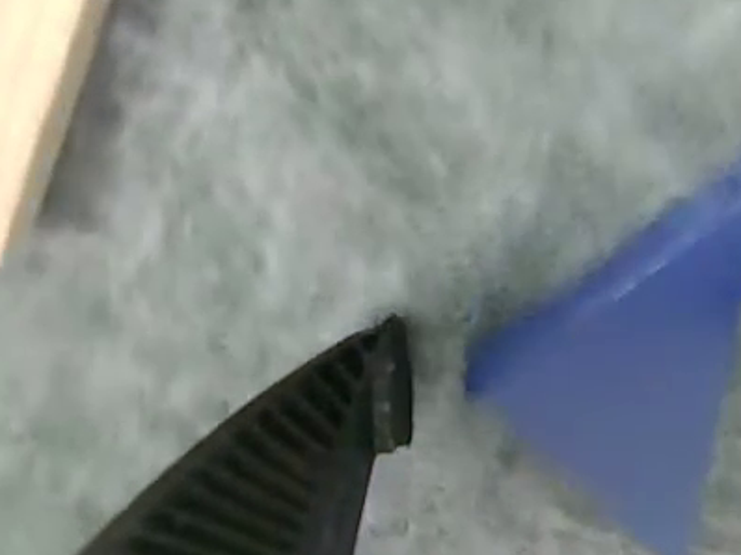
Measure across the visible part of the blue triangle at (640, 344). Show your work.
Physical size ≈ 3.3 cm
Endpoints: (521, 317), (732, 365)
Size in pixels = sqrt((732 - 521)^2 + (365 - 317)^2) = 216 px
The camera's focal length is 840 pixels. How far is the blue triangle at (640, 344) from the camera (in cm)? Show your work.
Distance = focal length * physical size / size in pixels = 840 * 3.3 / 216 = 12.8 cm
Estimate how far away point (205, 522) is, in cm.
8.7
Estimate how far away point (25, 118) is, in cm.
10.1
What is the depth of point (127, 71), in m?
0.11
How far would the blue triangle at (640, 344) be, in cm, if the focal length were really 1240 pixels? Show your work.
Distance = focal length * physical size / size in pixels = 1240 * 3.3 / 216 = 18.9 cm
